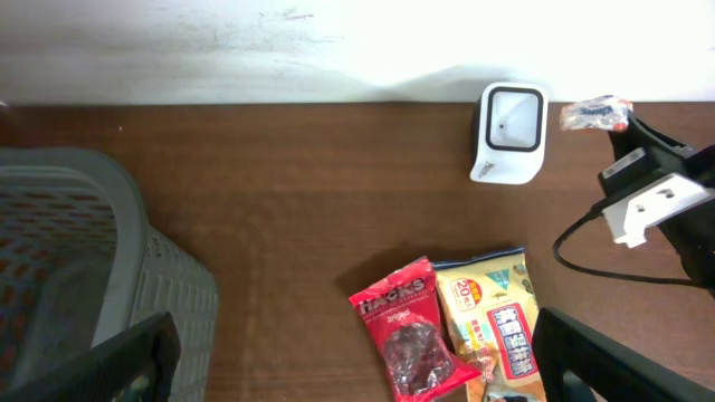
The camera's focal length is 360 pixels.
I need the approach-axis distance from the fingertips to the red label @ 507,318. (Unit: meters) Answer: 0.270
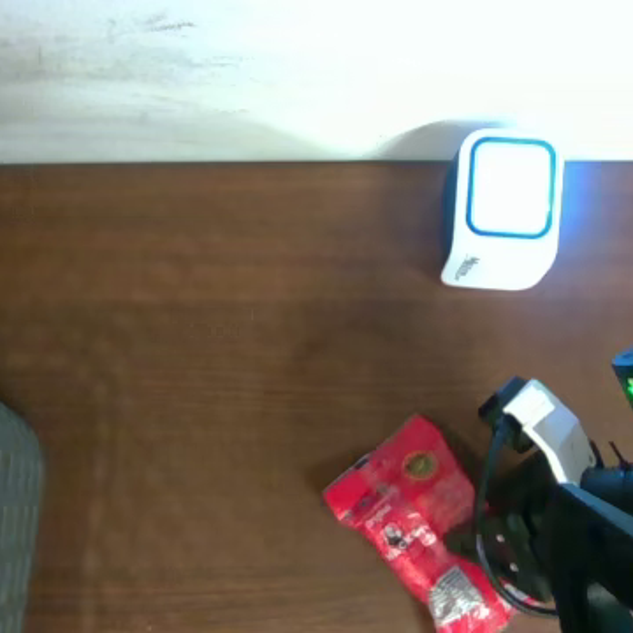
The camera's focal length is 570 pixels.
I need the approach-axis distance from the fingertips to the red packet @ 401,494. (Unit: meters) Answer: 0.277
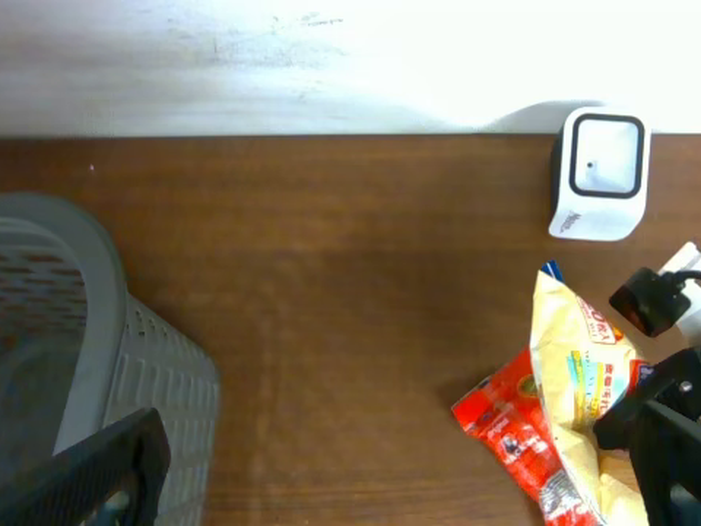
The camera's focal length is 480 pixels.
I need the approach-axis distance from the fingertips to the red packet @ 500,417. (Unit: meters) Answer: 0.273
